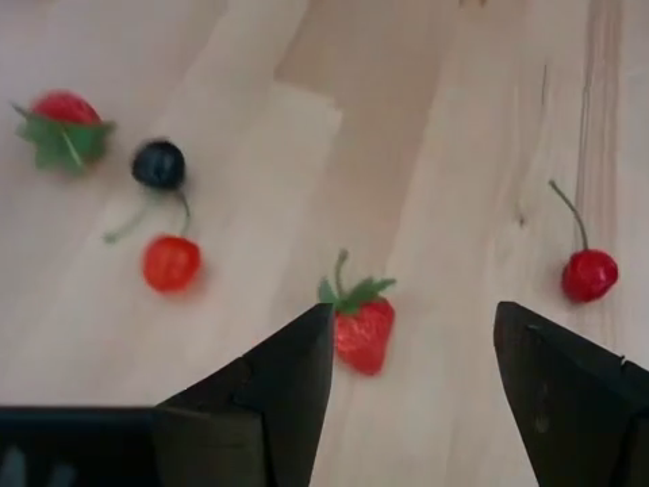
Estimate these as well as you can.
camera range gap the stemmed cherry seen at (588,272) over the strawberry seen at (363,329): 3 cm.
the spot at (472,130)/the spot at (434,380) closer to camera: The spot at (434,380).
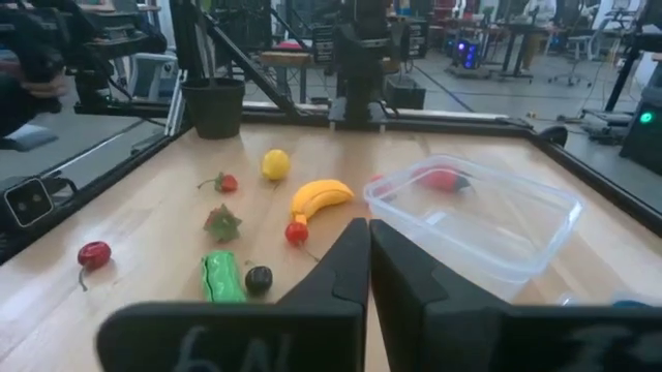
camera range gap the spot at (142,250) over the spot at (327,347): 31 cm.
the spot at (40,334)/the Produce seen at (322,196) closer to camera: The spot at (40,334).
